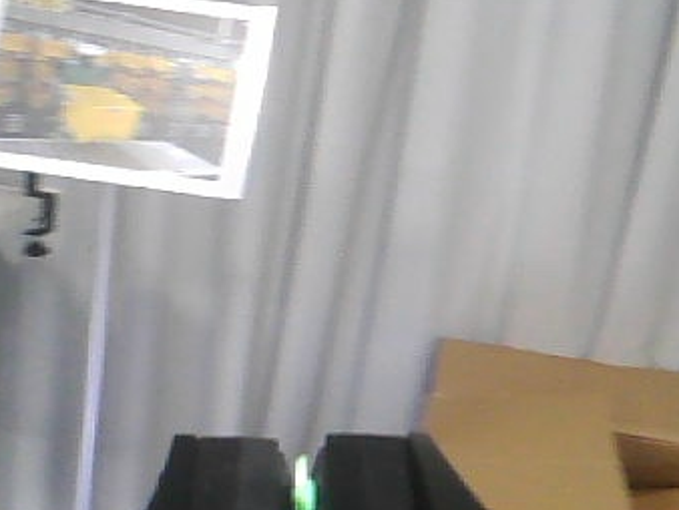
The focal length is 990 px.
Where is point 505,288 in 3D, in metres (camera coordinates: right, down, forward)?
(0.250, 0.051, 1.513)

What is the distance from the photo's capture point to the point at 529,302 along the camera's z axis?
1.513m

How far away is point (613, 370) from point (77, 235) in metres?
0.837

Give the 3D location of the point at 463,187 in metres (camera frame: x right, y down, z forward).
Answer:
(0.182, -0.099, 1.475)

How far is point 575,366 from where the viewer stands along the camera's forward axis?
148.8cm

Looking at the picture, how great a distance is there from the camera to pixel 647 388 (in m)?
1.439

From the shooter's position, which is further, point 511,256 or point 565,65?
point 511,256

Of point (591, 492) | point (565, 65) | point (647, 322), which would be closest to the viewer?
point (591, 492)

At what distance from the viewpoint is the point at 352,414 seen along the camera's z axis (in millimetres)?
1612

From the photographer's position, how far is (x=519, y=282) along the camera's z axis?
1.506m

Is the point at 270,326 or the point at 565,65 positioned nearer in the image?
the point at 565,65

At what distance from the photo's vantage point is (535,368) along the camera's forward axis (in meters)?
1.461

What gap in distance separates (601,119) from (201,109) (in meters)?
0.679

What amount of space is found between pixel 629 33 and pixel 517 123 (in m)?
0.191

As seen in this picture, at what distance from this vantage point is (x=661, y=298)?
4.881 feet

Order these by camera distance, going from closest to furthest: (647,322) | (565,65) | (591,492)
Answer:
(591,492) → (565,65) → (647,322)

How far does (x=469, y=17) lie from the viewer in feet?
4.584

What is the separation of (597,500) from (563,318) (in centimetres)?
51.4

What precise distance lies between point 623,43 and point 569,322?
1.359ft

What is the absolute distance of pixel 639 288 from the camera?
1469 millimetres

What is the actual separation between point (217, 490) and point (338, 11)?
4.376 feet

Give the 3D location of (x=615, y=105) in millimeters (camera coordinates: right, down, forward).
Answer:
(387, -210, 1412)

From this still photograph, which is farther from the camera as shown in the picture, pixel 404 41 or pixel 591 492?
pixel 404 41
